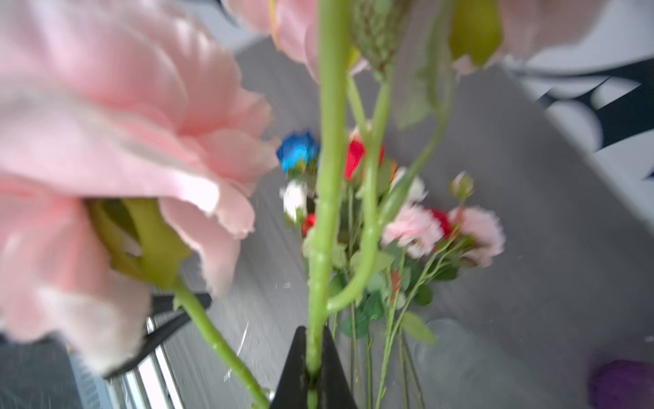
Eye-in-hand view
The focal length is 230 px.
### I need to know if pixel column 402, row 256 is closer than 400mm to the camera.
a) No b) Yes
b

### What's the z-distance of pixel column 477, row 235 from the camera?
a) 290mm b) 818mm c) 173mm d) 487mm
a

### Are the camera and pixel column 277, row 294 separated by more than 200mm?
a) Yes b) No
a

